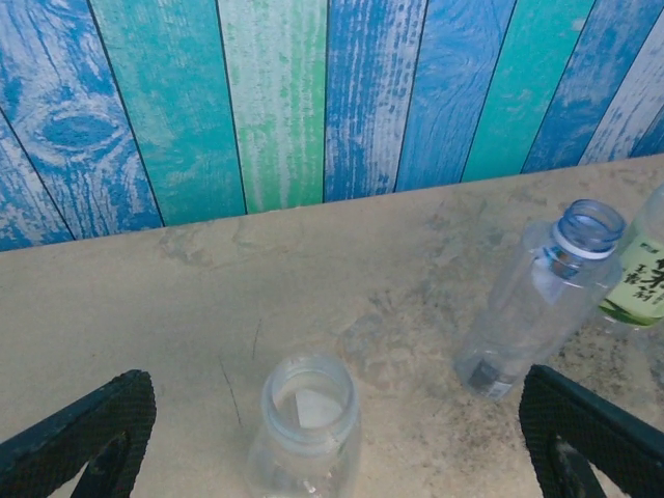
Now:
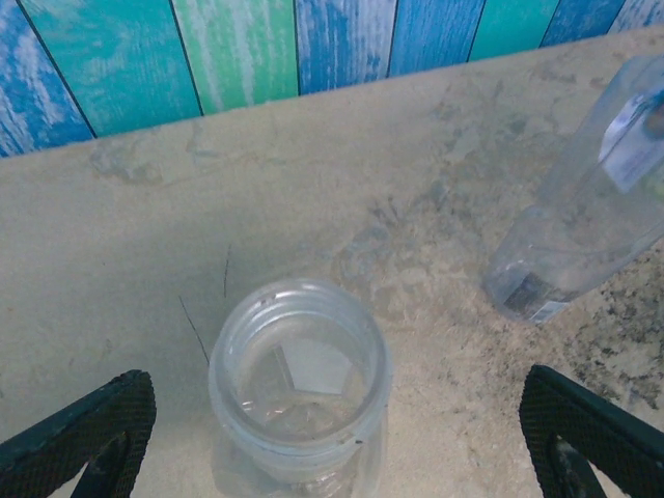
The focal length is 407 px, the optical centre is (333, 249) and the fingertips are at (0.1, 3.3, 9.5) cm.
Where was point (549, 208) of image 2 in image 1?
[491, 313]
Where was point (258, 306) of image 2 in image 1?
[288, 364]
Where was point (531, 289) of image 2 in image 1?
[484, 372]
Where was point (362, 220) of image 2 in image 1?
[364, 307]
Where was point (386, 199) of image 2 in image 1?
[384, 291]
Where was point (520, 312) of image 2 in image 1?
[479, 390]
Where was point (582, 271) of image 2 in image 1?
[518, 361]
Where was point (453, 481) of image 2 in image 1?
out of view
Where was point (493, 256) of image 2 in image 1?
[463, 344]
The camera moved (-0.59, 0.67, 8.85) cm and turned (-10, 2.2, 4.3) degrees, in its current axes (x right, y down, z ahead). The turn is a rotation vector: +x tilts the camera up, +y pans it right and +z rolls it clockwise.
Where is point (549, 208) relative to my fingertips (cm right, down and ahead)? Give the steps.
Match in image 1: (491, 313)
Lens distortion: small
With the camera's turn undone = (491, 313) rotated by (10, -2.2, -4.3) degrees = (473, 230)
Parallax in x = 473 − 549 = -76 px
Pixels from centre = 473 − 333 = 140 px
Depth = (focal length × move right − pixels from centre × move ahead) ÷ parallax = (407 × (-0.59) − 140 × 8.85) ÷ (-76) = (-240.13 − 1239) ÷ (-76) = -1479.13 ÷ (-76) = 19.5 cm
Right of the camera = (x − centre x) × depth ÷ focal length = (549 − 333) × 19.5 ÷ 407 = 10.3 cm
Down from the camera = (y − centre y) × depth ÷ focal length = (208 − 249) × 19.5 ÷ 407 = -2.0 cm
From the fingertips = (right, down, depth) − fingertips = (10.3, -2.0, 19.5) − (0.1, 3.3, 9.5) = (10.2, -5.3, 10.0) cm
Between the fingers? no
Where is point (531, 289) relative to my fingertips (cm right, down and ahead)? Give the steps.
Match in image 1: (484, 372)
Lens distortion: small
With the camera's turn undone = (484, 372) rotated by (10, -2.2, -4.3) degrees = (467, 286)
Parallax in x = 467 − 531 = -64 px
Pixels from centre = 467 − 333 = 134 px
Depth = (focal length × move right − pixels from centre × move ahead) ÷ parallax = (407 × (-0.59) − 134 × 8.85) ÷ (-64) = (-240.13 − 1185.9) ÷ (-64) = -1426.03 ÷ (-64) = 22.3 cm
Right of the camera = (x − centre x) × depth ÷ focal length = (531 − 333) × 22.3 ÷ 407 = 10.8 cm
Down from the camera = (y − centre y) × depth ÷ focal length = (289 − 249) × 22.3 ÷ 407 = 2.2 cm
From the fingertips = (right, down, depth) − fingertips = (10.8, 2.2, 22.3) − (0.1, 3.3, 9.5) = (10.7, -1.1, 12.8) cm
Between the fingers? no
